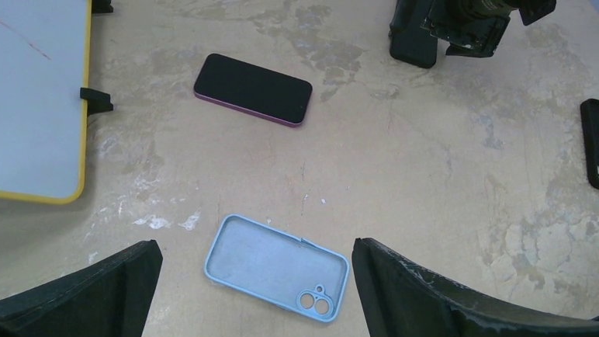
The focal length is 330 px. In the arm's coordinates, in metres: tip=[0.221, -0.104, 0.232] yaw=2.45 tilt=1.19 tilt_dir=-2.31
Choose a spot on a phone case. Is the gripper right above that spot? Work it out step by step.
Phone case: pixel (264, 262)
Spot straight below the gripper: (241, 285)
Error right in the picture: about 0.025 m
Error up in the picture: about 0.025 m
Picture right, in the arm's axes = (cos(yaw), sin(yaw)) = (cos(2.45), sin(2.45)) = (-0.770, 0.638)
Picture up, in the arm's axes = (-sin(yaw), cos(yaw)) = (-0.638, -0.770)
Move = error right * picture right + error up * picture up = 0.025 * (-0.770, 0.638) + 0.025 * (-0.638, -0.770) = (-0.035, -0.003) m
New position = tip + move = (0.221, -0.104) + (-0.035, -0.003) = (0.186, -0.107) m
Length of the move = sqrt((-0.035)^2 + (-0.003)^2) = 0.035 m
Lined up (within 0.02 m)? 0.035 >= 0.02, so no
